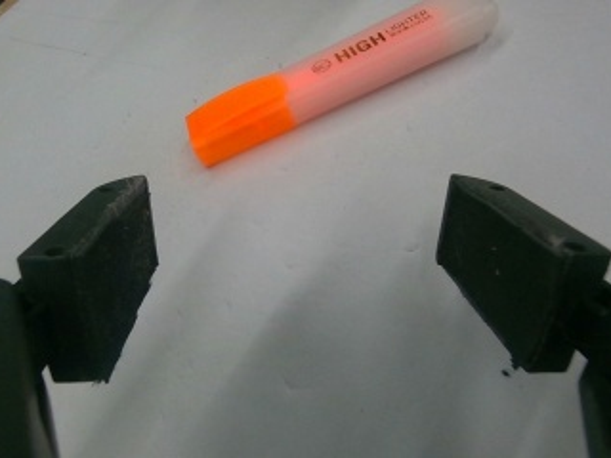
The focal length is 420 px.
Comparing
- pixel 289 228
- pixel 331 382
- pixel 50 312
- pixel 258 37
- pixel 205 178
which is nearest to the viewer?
pixel 50 312

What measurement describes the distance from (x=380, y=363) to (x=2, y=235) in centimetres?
17.2

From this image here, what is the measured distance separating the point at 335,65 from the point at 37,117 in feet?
0.574

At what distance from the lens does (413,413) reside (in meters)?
0.101

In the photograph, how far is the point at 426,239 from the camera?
0.124m

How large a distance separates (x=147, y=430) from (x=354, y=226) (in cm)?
8.6

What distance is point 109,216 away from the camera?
3.21 inches

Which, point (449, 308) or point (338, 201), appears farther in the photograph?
point (338, 201)

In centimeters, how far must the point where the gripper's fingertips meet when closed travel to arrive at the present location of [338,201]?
3.4

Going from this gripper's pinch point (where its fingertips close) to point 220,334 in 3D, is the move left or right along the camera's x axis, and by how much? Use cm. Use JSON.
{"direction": "left", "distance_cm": 2.3}

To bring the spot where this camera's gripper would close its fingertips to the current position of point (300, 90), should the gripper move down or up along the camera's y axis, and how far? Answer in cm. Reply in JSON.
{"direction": "up", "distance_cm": 4.7}

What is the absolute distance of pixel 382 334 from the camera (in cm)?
11.3

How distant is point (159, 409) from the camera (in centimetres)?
11.7

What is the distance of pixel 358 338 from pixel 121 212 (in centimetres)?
6.9

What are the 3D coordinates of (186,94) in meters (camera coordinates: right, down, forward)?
(-0.057, -0.064, 0.194)

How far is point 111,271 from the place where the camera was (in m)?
0.080

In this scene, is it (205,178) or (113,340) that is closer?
(113,340)

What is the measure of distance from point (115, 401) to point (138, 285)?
5.2 cm

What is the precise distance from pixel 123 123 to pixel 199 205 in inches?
3.01

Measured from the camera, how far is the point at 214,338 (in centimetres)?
12.5

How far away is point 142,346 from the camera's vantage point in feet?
0.424

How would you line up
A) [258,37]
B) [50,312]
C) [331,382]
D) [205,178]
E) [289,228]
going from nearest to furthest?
[50,312]
[331,382]
[289,228]
[205,178]
[258,37]

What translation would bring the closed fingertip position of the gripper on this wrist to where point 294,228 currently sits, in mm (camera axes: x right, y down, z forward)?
(-1, 4, 30)

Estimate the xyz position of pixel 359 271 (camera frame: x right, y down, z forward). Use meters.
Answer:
(0.016, 0.013, 0.124)

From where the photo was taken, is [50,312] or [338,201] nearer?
[50,312]

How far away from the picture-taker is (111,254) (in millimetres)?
80

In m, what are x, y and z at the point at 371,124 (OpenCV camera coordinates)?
(0.024, -0.038, 0.153)
